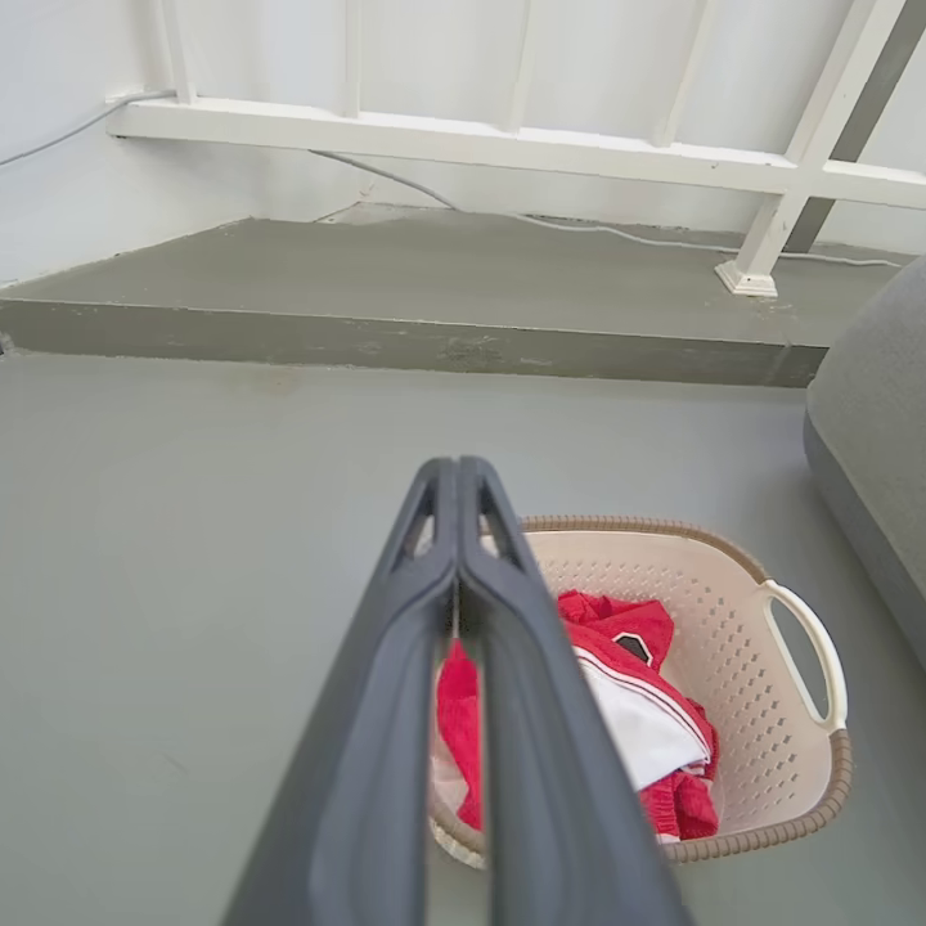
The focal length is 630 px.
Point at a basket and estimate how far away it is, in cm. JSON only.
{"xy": [625, 557], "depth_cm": 52.5}
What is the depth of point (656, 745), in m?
0.45
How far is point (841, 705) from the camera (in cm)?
39.7
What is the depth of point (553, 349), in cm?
81.5
